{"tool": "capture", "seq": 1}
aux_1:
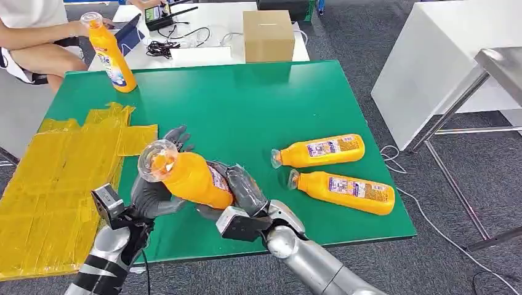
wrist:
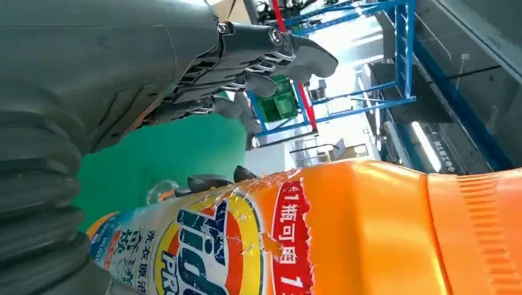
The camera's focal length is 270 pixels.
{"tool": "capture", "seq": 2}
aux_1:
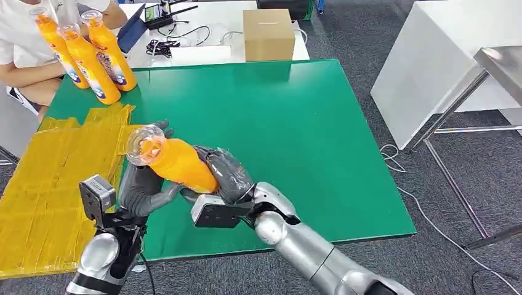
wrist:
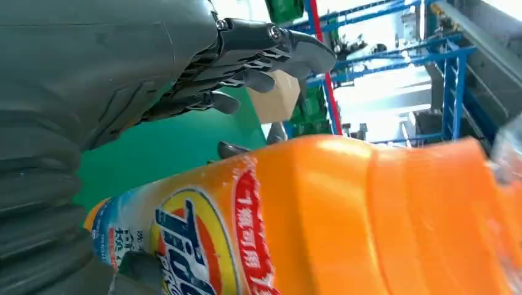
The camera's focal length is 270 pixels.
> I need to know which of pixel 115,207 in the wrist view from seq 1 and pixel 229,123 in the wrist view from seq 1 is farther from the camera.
Pixel 229,123 in the wrist view from seq 1
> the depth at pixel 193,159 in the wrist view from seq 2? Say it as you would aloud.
Fifty-eight centimetres
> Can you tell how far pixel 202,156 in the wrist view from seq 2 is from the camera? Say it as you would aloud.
Sixty-one centimetres
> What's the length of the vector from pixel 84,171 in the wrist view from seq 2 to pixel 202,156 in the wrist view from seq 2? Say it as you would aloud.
Twenty-eight centimetres
